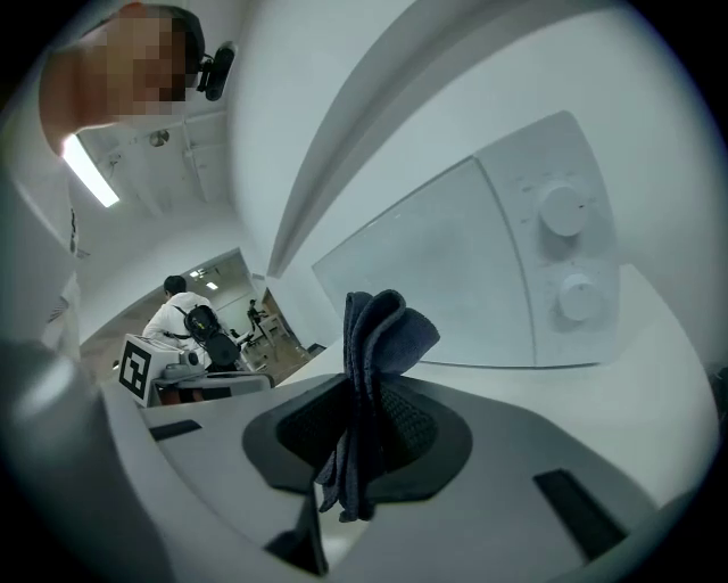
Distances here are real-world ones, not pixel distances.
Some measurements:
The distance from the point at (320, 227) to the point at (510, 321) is 112.5 cm.
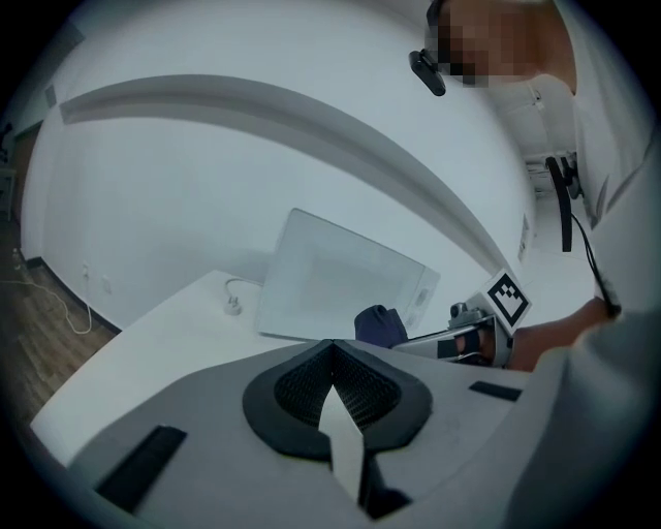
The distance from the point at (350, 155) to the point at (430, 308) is 110.5 cm.
